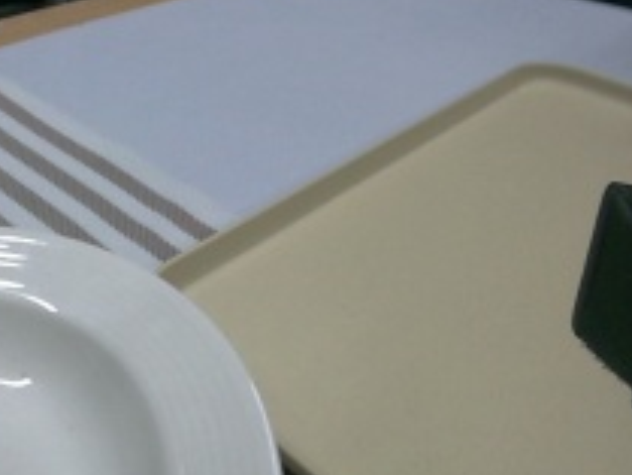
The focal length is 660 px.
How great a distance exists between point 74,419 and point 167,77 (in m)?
0.30

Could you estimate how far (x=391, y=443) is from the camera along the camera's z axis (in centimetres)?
22.8

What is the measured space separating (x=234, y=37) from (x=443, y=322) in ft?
1.07

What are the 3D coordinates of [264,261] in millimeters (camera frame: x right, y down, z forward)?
(-24, 11, 295)

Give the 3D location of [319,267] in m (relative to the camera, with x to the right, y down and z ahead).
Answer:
(0.000, 0.013, 0.297)

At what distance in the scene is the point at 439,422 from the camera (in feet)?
0.79

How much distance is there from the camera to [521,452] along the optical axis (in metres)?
0.23

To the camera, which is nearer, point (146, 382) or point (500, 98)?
point (146, 382)

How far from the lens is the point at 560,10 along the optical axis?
66.5cm

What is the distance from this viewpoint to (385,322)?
0.28 meters

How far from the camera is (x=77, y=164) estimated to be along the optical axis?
1.114 feet

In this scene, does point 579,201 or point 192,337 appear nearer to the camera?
point 192,337

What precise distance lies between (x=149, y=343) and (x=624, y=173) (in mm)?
310

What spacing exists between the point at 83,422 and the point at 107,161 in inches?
7.14

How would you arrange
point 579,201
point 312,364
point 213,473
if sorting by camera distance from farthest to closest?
point 579,201, point 312,364, point 213,473

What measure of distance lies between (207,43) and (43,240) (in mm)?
311

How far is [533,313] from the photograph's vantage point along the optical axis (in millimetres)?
295

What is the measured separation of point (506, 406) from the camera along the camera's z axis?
0.25 metres

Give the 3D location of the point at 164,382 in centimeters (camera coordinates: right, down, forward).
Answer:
(-4.6, 4.4, 19.6)

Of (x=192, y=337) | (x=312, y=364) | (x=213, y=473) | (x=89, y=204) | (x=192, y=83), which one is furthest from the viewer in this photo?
(x=192, y=83)

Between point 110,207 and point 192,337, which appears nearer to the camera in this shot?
point 192,337

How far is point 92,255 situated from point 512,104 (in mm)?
332

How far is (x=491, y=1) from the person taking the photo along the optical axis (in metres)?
0.67
